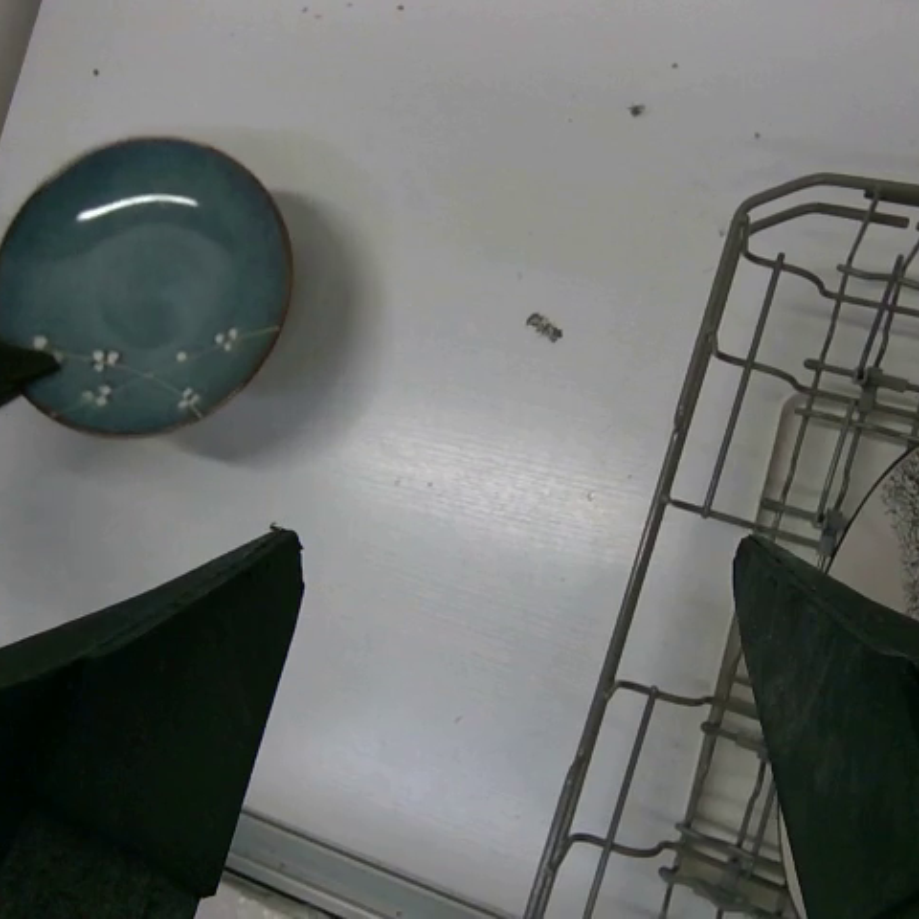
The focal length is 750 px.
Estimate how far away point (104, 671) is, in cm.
8.4
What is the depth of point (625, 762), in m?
0.480
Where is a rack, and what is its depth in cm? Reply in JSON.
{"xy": [912, 314], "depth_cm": 42.1}
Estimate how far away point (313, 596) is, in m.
0.546
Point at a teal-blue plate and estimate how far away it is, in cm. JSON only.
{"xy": [146, 263], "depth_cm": 53.1}
